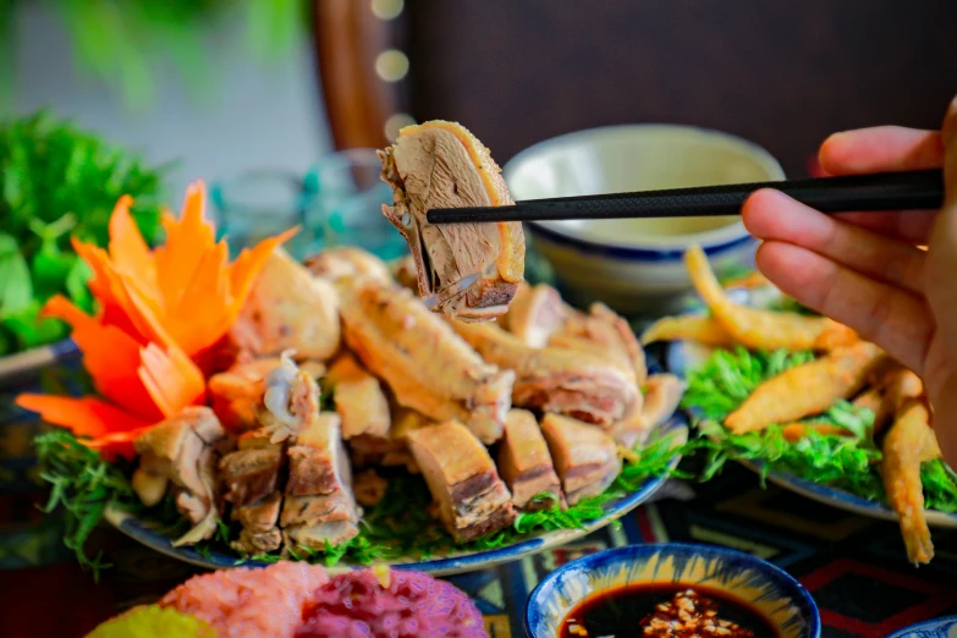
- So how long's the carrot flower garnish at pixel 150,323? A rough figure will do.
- 12 centimetres
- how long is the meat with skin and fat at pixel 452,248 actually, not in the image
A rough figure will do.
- 7 centimetres
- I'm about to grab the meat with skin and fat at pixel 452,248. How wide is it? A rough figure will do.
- 4 centimetres
